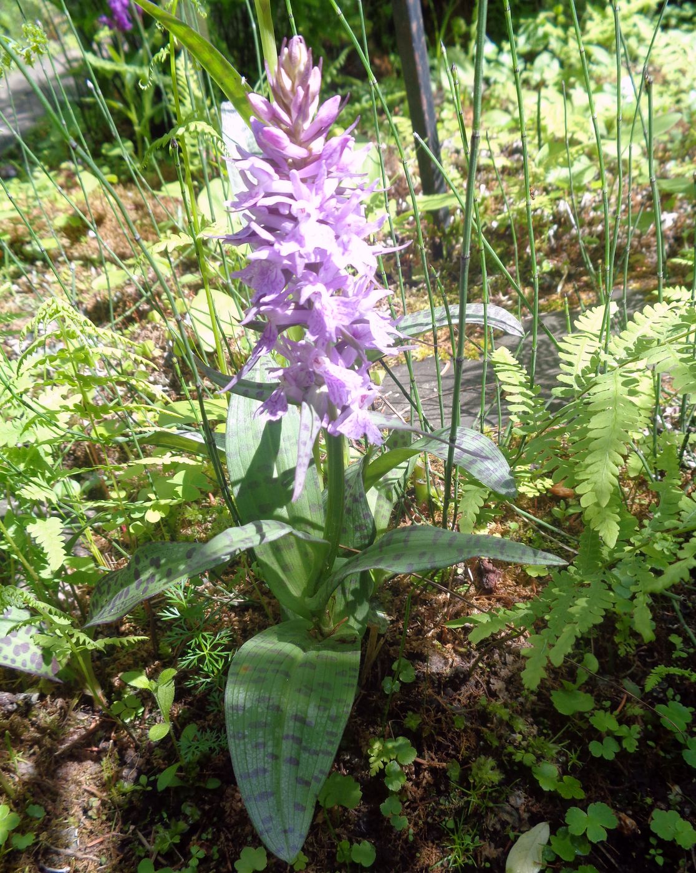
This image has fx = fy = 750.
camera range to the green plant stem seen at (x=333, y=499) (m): 0.257
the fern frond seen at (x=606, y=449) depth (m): 0.256
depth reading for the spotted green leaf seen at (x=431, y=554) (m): 0.232
